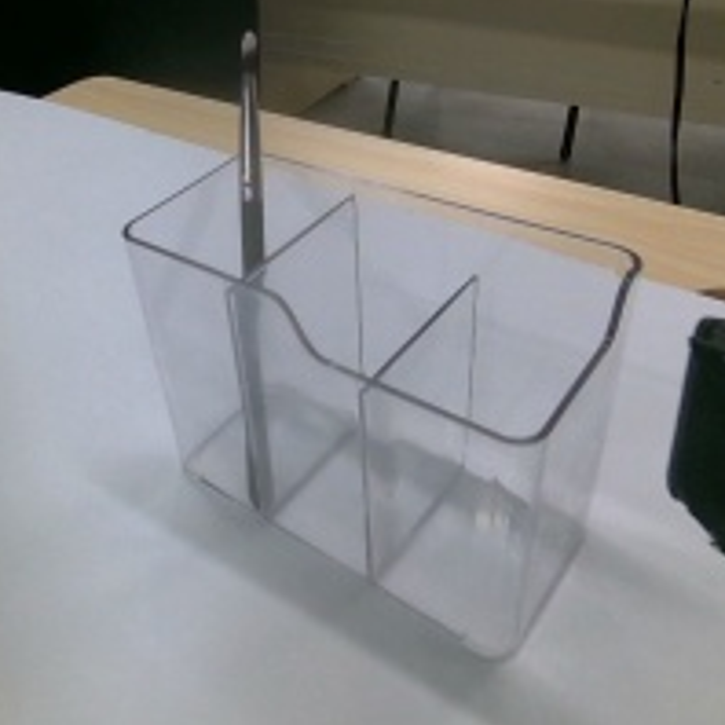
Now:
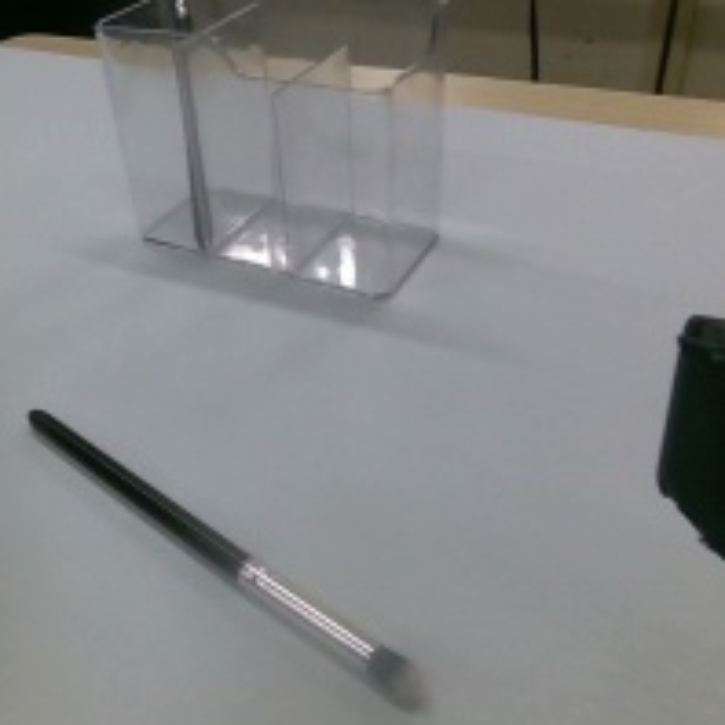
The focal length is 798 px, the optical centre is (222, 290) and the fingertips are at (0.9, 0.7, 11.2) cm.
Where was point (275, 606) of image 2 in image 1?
out of view
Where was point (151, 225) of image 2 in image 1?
[194, 447]
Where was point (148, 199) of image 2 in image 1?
[187, 415]
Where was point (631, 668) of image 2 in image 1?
out of view
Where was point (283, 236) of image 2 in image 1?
[364, 505]
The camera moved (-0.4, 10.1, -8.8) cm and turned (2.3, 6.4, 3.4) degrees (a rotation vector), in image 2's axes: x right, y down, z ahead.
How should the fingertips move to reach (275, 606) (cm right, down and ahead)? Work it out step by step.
In image 1: out of view, so can't triangulate
Estimated depth ≈ 20.4 cm
Right of the camera = (x - centre x) * depth / focal length = (275 - 222) * 20.4 / 798 = 1.4 cm
Down from the camera = (y - centre y) * depth / focal length = (606 - 290) * 20.4 / 798 = 8.1 cm
From the fingertips = (right, down, depth) - fingertips = (1.4, 8.1, 20.4) - (0.9, 0.7, 11.2) = (0.5, 7.4, 9.2) cm
If I closed now, would that point be between the fingertips? no
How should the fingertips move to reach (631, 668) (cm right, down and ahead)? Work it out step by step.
In image 1: out of view, so can't triangulate
Estimated depth ≈ 17.9 cm
Right of the camera ≈ 9.3 cm
Down from the camera ≈ 8.6 cm
From the fingertips = (right, down, depth) - fingertips = (9.3, 8.6, 17.9) - (0.9, 0.7, 11.2) = (8.4, 7.9, 6.7) cm
If I closed now, would that point be between the fingertips? no
